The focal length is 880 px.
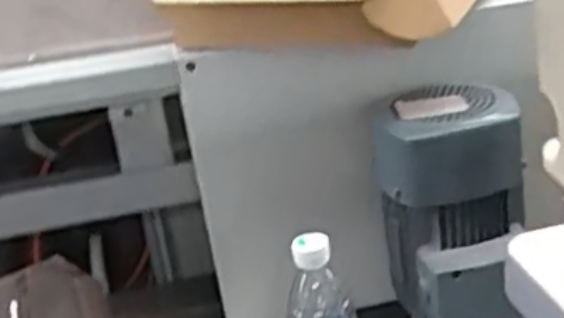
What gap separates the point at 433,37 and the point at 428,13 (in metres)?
0.025

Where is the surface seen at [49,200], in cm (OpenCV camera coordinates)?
(-26.4, 4.9, 104.2)

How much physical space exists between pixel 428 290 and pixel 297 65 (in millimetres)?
263

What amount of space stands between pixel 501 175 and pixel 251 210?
0.299m

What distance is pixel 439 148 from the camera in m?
0.862

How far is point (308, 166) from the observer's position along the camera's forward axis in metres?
0.975

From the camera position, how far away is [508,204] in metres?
0.885

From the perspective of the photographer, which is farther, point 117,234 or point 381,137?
point 117,234

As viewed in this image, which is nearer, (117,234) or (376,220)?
(376,220)

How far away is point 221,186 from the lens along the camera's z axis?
3.346 ft

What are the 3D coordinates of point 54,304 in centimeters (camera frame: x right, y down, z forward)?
(-21.3, 13.7, 84.6)

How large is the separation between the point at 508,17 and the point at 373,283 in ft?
1.131

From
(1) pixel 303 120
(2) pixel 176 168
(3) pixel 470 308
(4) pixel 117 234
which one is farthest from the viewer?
(4) pixel 117 234

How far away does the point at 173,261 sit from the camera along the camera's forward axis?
5.271 feet

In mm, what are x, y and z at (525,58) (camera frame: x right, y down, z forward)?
(244, -101, 876)

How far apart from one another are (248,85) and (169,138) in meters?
0.135

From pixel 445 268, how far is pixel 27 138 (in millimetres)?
767

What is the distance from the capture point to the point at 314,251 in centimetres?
76.9

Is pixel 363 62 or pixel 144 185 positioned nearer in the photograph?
pixel 363 62

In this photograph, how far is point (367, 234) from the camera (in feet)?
3.248

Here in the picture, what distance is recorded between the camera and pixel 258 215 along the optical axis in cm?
101.2

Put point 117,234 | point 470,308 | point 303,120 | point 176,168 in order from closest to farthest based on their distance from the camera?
point 470,308, point 303,120, point 176,168, point 117,234

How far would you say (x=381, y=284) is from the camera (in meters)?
1.034
